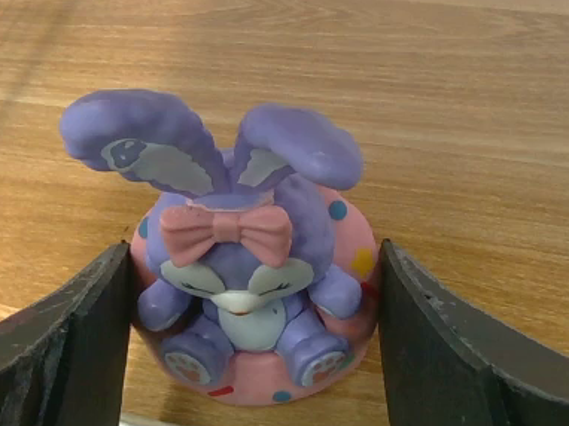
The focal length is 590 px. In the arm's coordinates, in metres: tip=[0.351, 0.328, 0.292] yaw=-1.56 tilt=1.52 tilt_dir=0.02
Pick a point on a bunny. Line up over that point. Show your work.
Bunny: at (231, 245)
Where the gripper would land: (262, 255)
Offset right in the image ≈ -0.004 m
Offset up in the image ≈ -0.016 m
Image right, in the arm's axes = (cos(yaw), sin(yaw)) = (cos(-1.56), sin(-1.56)) = (0.011, -1.000)
Image up, in the arm's axes = (-sin(yaw), cos(yaw)) = (1.000, 0.011)
Move = offset right × image right + offset up × image up = -0.004 × (0.011, -1.000) + (-0.016) × (1.000, 0.011) = (-0.016, 0.004) m
Target = tip + move = (0.351, 0.328) + (-0.016, 0.004) = (0.335, 0.332) m
Distance to move = √((-0.016)² + 0.004²) = 0.016 m
Lined up before the move (within 0.02 m)? 0.016 < 0.02, so yes
